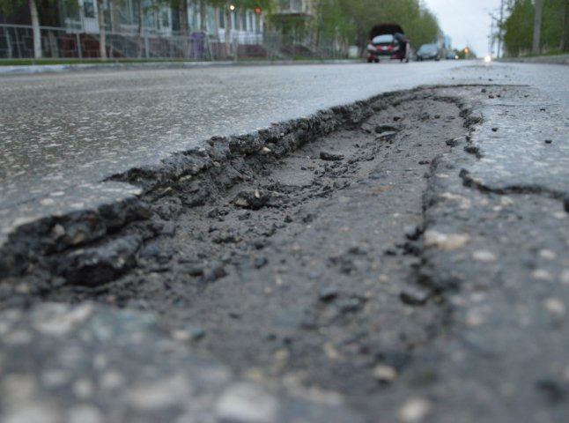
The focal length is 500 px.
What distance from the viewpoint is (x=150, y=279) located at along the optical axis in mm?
1330

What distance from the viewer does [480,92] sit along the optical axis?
173 inches

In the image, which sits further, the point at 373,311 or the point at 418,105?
the point at 418,105

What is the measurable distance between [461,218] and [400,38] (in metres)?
29.8

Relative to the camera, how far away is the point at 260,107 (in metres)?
3.72

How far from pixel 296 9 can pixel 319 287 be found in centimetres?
4694

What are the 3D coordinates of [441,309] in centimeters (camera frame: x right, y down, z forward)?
(30, 19, 96)

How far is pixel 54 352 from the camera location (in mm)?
810

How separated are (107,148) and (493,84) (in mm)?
4516

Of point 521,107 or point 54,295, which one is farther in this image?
point 521,107

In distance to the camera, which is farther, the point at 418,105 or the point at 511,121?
the point at 418,105

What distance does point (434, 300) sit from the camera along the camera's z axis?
3.34 ft

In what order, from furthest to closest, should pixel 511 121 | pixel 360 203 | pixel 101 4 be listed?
pixel 101 4 > pixel 511 121 > pixel 360 203

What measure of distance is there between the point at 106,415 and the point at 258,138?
2.04 metres

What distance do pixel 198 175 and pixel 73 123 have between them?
1.42 meters

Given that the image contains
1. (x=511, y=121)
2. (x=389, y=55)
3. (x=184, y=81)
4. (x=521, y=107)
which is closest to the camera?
(x=511, y=121)

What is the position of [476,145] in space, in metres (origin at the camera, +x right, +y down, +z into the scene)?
(0.79, -0.27, 2.08)

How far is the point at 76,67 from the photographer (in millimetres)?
15023

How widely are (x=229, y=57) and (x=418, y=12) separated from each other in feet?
153

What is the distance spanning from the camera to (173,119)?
125 inches

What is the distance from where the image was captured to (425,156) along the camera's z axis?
2.29m

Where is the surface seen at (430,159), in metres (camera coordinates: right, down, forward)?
(0.64, -0.23, 2.22)

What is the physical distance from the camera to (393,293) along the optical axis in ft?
3.58
